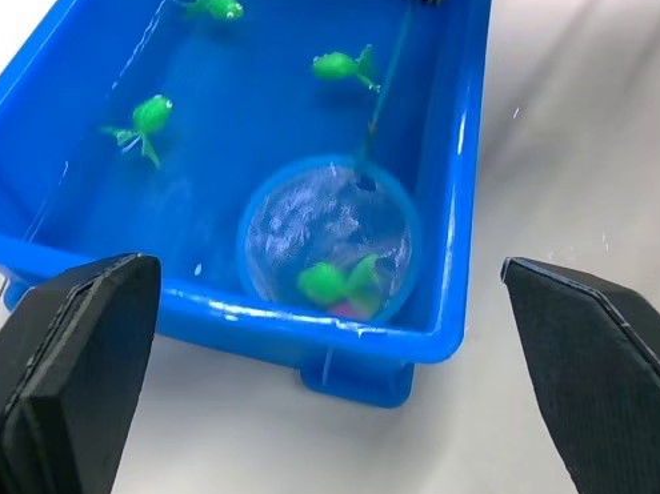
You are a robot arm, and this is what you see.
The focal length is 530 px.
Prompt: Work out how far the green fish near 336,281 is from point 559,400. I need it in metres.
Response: 0.130 meters

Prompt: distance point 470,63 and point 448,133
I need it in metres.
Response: 0.034 meters

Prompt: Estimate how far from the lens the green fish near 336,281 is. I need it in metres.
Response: 0.209 meters

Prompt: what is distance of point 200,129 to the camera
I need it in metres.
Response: 0.273 meters

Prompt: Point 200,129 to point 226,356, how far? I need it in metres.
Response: 0.120 meters

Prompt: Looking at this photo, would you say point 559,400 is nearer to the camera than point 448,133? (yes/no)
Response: Yes

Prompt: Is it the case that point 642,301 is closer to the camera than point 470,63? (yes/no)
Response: Yes

